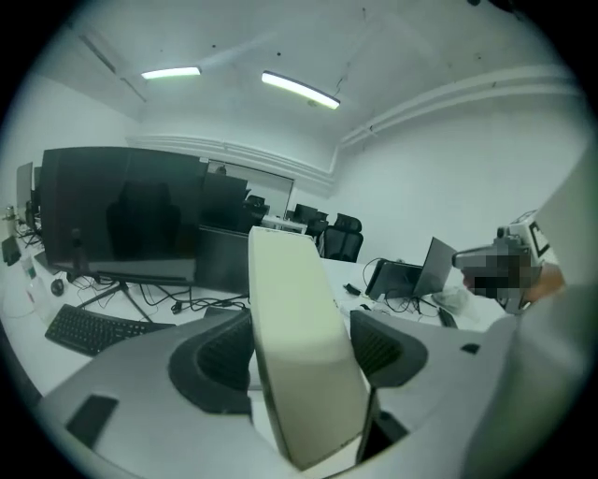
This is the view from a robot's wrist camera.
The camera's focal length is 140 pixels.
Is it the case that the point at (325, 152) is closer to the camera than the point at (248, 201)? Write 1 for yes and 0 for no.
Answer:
0
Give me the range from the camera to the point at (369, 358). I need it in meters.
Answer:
About 0.06 m.
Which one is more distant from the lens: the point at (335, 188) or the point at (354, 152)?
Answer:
The point at (335, 188).
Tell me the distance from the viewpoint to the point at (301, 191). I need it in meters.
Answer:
About 3.52 m.
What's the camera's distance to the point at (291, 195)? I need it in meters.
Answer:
About 3.52 m.
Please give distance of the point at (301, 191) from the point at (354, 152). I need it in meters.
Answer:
About 1.62 m.
